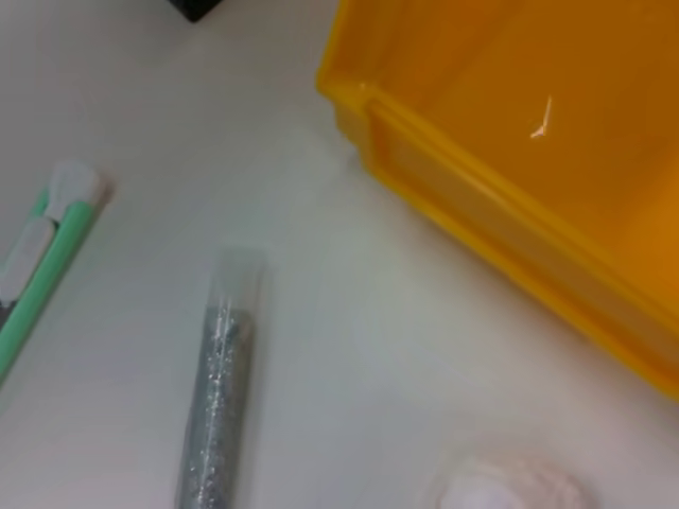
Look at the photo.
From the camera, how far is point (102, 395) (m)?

0.200 m

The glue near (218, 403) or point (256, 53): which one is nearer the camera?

the glue near (218, 403)

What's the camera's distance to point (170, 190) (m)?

0.218 m

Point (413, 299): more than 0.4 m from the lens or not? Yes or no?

no

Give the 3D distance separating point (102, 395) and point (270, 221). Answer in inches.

3.0 in

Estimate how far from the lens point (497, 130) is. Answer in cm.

21.6 cm

